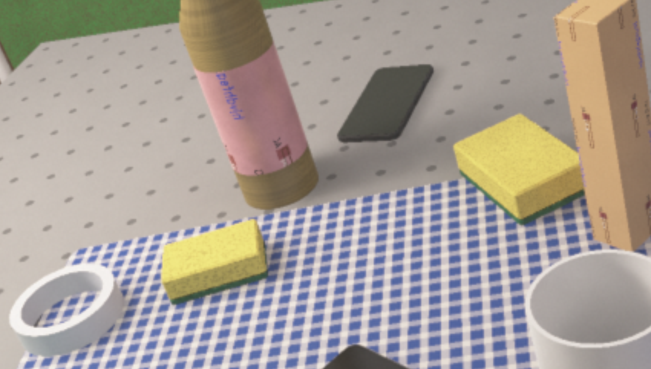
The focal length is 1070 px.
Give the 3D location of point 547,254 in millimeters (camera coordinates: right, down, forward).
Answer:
(176, 56, 848)

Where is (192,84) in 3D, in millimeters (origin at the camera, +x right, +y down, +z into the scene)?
(-162, -121, 1310)

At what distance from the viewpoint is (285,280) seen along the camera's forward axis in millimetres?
917

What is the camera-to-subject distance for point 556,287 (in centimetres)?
68.0

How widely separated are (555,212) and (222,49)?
1.035 feet

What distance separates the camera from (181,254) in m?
0.943

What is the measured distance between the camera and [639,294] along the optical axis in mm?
678

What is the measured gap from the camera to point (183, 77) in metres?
1.337

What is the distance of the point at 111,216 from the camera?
43.11 inches

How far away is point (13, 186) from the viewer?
1215 mm

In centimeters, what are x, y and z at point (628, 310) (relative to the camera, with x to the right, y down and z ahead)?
(19.6, 8.1, 69.1)

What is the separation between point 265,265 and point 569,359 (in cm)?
37.1

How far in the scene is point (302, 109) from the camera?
117.5 cm

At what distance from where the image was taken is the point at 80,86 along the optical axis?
140.3 cm
